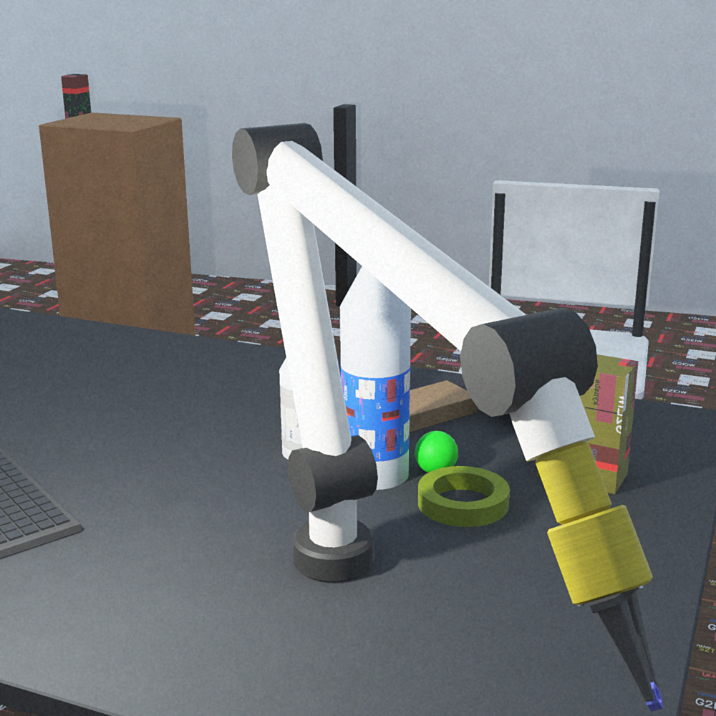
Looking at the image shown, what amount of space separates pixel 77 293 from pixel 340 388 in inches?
100.47

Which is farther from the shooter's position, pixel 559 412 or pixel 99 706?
pixel 99 706

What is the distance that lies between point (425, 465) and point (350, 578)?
25.8cm

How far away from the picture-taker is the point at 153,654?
1046 millimetres

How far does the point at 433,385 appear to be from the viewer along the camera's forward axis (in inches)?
63.54

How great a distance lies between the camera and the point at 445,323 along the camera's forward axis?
84.2cm

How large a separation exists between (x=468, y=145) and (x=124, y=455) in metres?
3.211

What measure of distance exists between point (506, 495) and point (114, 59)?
12.885 feet

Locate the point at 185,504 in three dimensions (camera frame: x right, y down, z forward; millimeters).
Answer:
(-217, 183, 1328)

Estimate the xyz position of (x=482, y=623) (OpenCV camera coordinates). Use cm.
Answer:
(12.8, 27.3, 109.0)

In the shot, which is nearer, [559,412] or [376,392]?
[559,412]

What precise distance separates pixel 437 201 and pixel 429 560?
344.8 cm

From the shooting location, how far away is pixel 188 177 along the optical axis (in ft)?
15.761

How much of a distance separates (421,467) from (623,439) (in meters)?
0.266

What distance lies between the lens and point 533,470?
4.628 ft

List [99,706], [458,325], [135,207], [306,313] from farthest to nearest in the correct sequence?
1. [135,207]
2. [306,313]
3. [99,706]
4. [458,325]

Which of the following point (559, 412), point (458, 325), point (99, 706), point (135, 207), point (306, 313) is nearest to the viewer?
point (559, 412)

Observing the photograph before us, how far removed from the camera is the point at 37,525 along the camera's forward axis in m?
1.250

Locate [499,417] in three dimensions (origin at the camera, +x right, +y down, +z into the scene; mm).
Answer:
(209, 87, 1570)

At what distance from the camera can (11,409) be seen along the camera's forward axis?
1.603 metres

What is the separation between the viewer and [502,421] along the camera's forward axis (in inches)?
61.25

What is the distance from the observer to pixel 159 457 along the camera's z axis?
144.9 centimetres

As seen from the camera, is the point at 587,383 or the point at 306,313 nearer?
the point at 587,383
